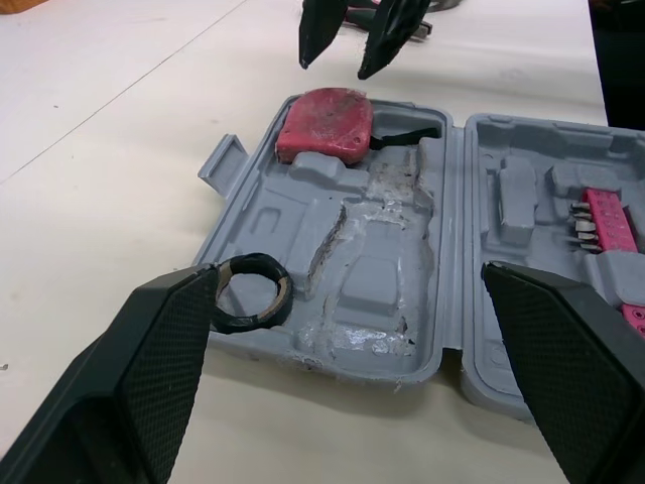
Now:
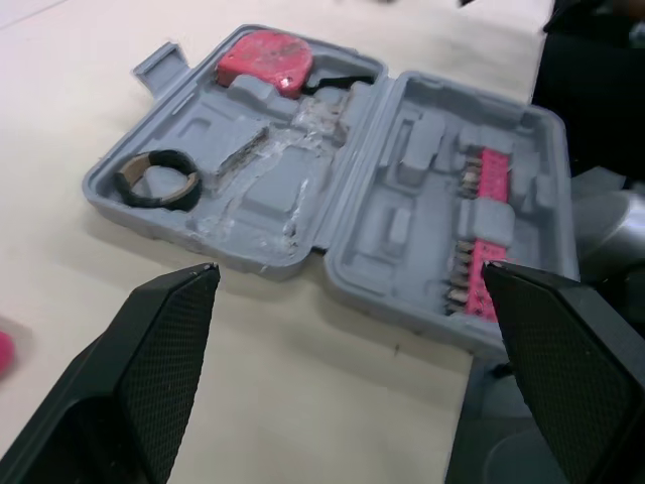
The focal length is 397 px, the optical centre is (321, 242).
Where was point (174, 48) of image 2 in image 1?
[233, 140]
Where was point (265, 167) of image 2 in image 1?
[353, 253]
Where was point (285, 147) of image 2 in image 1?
[366, 224]
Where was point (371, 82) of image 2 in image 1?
[437, 135]
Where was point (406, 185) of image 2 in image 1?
[512, 246]
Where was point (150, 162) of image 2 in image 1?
[232, 271]
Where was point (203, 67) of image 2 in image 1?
[261, 151]
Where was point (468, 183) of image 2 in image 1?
[583, 233]
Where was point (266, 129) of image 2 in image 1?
[343, 209]
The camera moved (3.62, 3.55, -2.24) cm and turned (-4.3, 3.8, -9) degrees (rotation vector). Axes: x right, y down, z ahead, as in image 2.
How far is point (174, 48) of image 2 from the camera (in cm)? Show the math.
Same point in image 1: (233, 140)
Lens distortion: small
With the camera's turn undone = (233, 140) rotated by (4.3, -3.8, 9) degrees = (223, 90)
Disparity in x = 223 - 174 = 49 px
Pixels from centre = 223 - 321 = -98 px
Depth = (focal length × move right - pixels from centre × move ahead) / disparity = (397 × 3.62 - (-98) × (-2.24)) / 49 = (1437.14 - 219.52) / 49 = 1217.62 / 49 = 24.8 cm
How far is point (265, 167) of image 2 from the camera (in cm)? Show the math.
Same point in image 1: (353, 253)
Lens distortion: small
With the camera's turn undone = (353, 253) rotated by (4.3, -3.8, 9) degrees = (327, 226)
Disparity in x = 327 - 265 = 62 px
Pixels from centre = 327 - 321 = 6 px
Depth = (focal length × move right - pixels from centre × move ahead) / disparity = (397 × 3.62 - 6 × (-2.24)) / 62 = (1437.14 - (-13.44)) / 62 = 1450.58 / 62 = 23.4 cm
